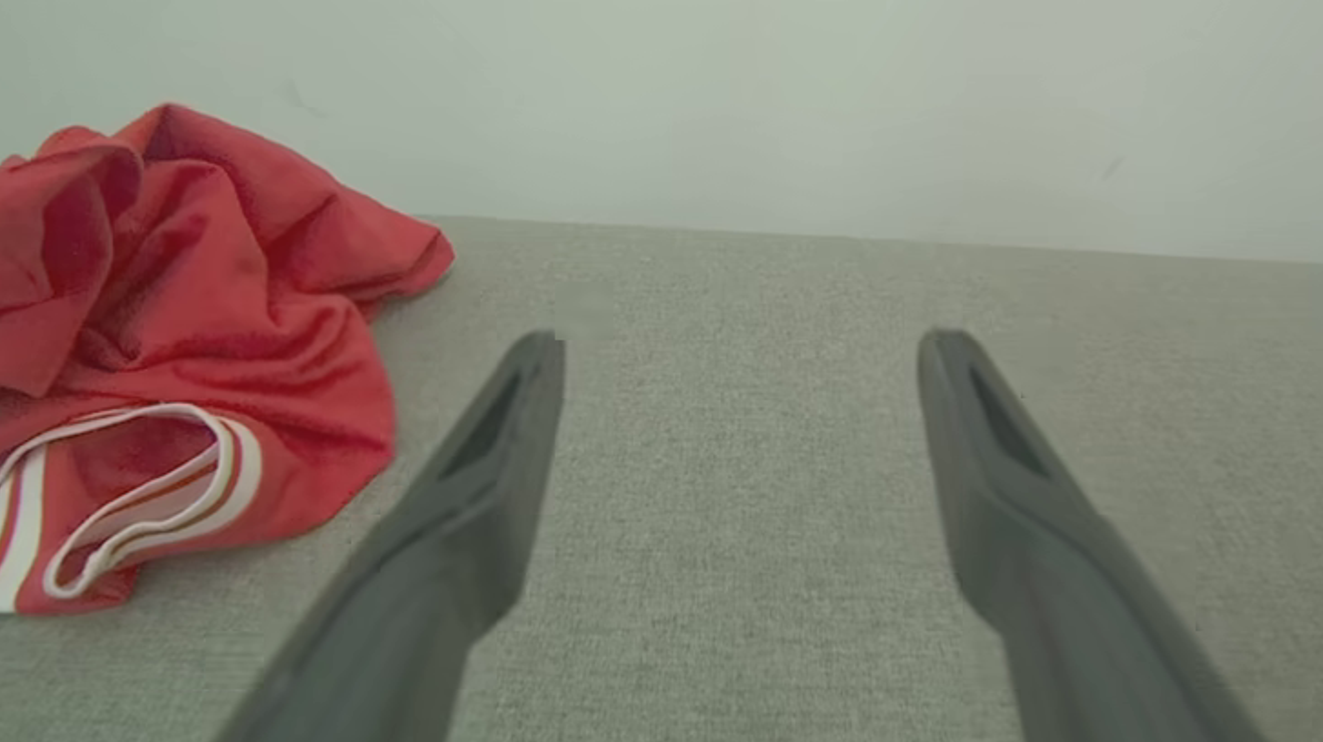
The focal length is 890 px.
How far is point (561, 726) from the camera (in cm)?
20.7
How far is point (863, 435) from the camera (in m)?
0.299
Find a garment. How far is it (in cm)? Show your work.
Location: (70, 335)
Endpoints: (85, 129), (144, 560)
Apparent size = sqrt((144 - 85)^2 + (560 - 129)^2) = 435 px
True size ≈ 11.0 cm
Depth = focal length * true size / apparent size = 890 * 11.0 / 435 = 22.5 cm
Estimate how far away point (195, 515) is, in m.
0.222
